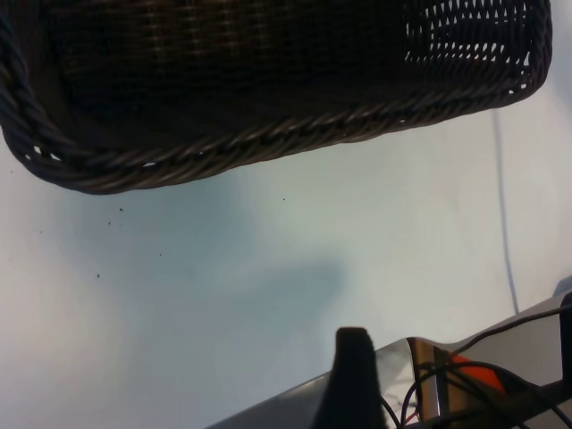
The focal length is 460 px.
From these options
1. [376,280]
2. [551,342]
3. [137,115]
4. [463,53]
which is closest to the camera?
[137,115]

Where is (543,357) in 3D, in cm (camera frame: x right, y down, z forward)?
(26.9, 16.4, 49.9)

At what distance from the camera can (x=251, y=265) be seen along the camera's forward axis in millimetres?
315

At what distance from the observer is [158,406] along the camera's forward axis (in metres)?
0.289

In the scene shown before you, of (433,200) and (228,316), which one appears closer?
(228,316)

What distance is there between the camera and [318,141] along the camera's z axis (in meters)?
0.217

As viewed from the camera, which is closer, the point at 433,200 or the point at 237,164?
the point at 237,164

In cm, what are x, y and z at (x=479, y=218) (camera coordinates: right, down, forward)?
(17.2, 1.4, 42.7)

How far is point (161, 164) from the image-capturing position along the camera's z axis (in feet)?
0.610

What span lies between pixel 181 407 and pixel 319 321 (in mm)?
111

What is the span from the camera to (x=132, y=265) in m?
0.275

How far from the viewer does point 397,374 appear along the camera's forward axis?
0.391m

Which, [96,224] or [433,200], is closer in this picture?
[96,224]

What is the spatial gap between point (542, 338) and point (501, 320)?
7.7cm

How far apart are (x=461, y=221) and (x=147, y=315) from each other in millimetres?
278

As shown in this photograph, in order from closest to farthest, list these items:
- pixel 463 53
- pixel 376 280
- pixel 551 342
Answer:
pixel 463 53
pixel 376 280
pixel 551 342

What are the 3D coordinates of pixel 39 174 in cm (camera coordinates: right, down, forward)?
(-8.9, -1.0, 16.7)

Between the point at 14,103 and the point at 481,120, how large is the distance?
368 millimetres

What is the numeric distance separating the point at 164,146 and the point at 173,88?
0.084m

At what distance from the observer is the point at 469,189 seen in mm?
417

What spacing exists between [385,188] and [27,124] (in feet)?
0.869

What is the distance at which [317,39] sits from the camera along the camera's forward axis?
29.8cm

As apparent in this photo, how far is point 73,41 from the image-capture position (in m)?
0.236
